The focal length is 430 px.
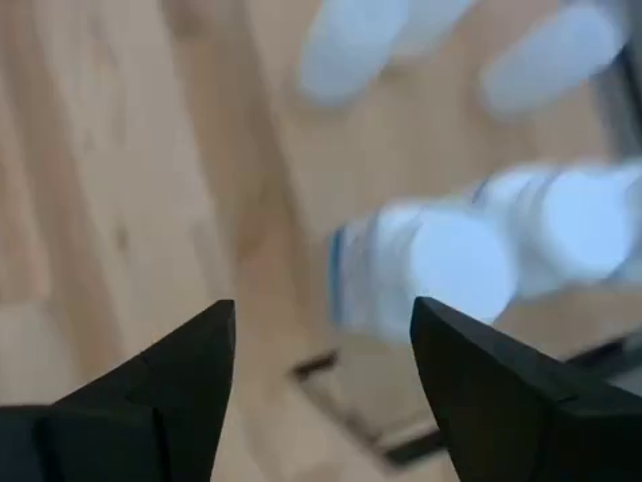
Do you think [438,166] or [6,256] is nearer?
[438,166]

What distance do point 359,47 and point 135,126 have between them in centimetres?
22.4

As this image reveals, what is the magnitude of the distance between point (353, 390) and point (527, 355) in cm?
14.7

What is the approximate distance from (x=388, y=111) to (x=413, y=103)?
1.6cm

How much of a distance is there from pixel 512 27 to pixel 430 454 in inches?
9.11

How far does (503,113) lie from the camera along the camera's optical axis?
0.247 m

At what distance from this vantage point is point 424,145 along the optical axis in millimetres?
234

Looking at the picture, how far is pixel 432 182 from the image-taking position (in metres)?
0.233

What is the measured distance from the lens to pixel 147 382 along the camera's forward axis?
0.203 ft

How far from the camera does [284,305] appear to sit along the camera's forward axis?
0.353 m

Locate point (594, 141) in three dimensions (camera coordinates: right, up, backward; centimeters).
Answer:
(15.8, 5.8, -26.5)

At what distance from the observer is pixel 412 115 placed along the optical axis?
0.233 m

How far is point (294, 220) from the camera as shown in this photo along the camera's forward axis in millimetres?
362

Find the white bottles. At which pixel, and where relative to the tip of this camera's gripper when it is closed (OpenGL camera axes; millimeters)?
(455, 261), offset (42, 13, -34)

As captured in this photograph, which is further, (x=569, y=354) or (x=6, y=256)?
(x=6, y=256)

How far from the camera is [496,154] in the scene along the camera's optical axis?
24.6 cm

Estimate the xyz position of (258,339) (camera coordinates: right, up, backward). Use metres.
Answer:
(-0.050, -0.079, -0.344)

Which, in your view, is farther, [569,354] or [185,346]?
[569,354]
